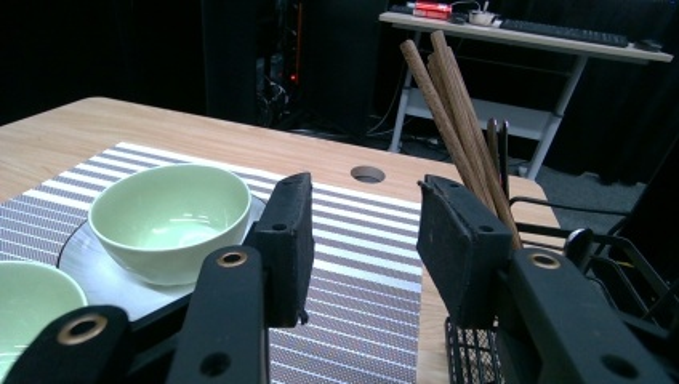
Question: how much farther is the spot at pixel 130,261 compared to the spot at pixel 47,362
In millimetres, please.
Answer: 196 millimeters

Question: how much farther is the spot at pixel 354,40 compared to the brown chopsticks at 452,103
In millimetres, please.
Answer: 1460 millimeters

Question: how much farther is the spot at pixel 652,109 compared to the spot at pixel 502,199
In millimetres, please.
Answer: 1517 millimeters

